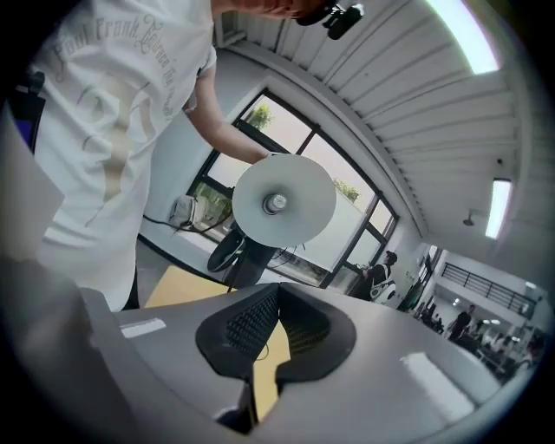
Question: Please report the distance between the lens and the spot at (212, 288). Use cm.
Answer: 52.8 cm

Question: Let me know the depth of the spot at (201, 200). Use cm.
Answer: 163.1 cm

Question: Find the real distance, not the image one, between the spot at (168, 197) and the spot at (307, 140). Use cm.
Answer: 194.3 cm

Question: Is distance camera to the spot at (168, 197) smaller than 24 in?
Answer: No

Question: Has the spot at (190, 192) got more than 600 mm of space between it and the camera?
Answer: Yes

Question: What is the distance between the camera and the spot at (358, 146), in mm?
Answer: 1594 mm

